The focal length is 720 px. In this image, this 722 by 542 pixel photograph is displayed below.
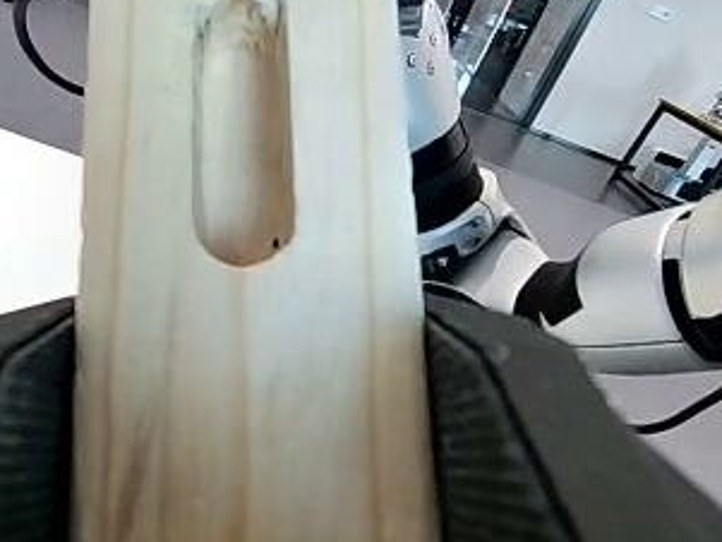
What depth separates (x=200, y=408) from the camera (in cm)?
7.6

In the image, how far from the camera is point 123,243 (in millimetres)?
80

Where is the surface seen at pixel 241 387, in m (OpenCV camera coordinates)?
(-0.013, 0.013, 0.077)

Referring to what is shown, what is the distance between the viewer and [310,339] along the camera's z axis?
0.080m

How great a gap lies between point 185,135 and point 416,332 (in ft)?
0.116

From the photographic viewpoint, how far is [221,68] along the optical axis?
0.293 ft

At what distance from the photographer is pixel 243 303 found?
80 mm

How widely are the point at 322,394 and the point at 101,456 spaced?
0.025 m

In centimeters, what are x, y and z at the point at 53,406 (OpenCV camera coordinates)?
(-3.2, 1.4, 7.3)

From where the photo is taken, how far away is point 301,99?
88 mm

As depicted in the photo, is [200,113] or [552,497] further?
[200,113]

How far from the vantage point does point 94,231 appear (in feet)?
0.264

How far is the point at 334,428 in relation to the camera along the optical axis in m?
0.078

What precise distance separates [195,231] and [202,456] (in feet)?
0.082

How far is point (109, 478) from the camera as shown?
74mm

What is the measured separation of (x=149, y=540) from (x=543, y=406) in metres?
0.041

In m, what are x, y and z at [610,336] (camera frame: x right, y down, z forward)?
(0.101, 0.027, 0.324)

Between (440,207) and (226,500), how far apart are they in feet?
0.931

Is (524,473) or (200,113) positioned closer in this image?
(524,473)

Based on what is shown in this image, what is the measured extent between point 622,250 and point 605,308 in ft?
0.081
